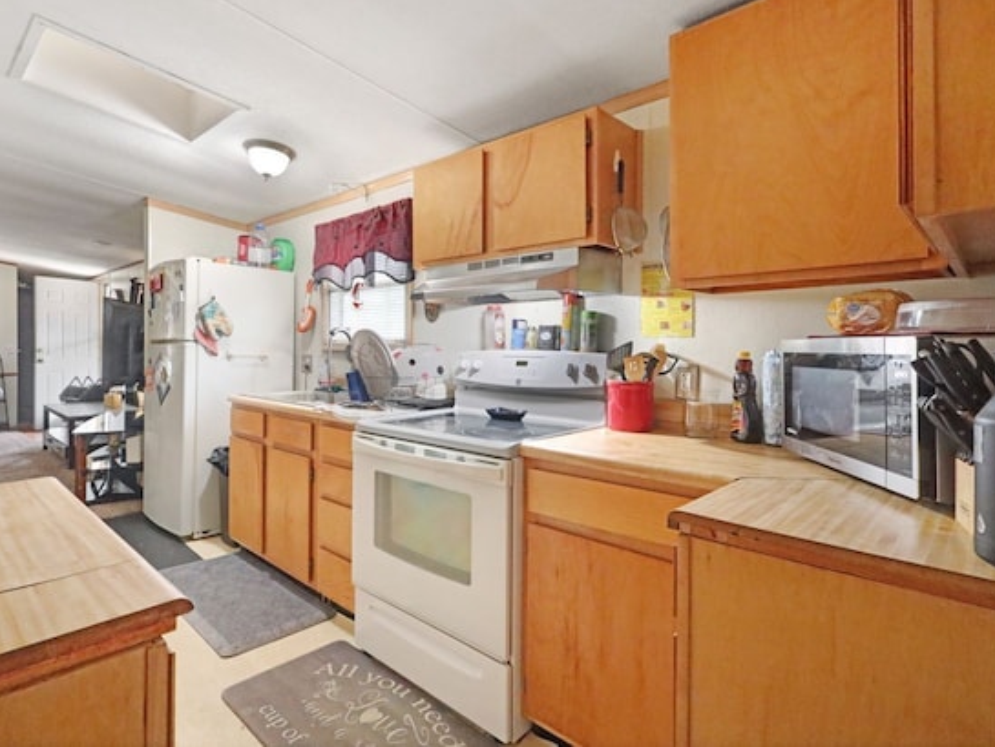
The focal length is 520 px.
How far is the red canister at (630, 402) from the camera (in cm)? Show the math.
Edges: (629, 380), (629, 432)
Physical size ≈ 18.5 cm
Size in pixels = 432 − 380 = 52 px
Depth = focal length × physical size / size in pixels = 520 × 18.5 / 52 = 185.0 cm
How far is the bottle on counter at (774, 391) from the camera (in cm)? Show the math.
Edges: (771, 349), (774, 445)
Physical size ≈ 29.3 cm
Size in pixels = √((774 − 771)² + (445 − 349)²) = 96 px
Depth = focal length × physical size / size in pixels = 520 × 29.3 / 96 = 158.7 cm
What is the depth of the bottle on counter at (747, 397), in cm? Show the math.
Edges: (746, 351), (746, 443)
Physical size ≈ 28.9 cm
Size in pixels = 443 − 351 = 92 px
Depth = focal length × physical size / size in pixels = 520 × 28.9 / 92 = 163.3 cm
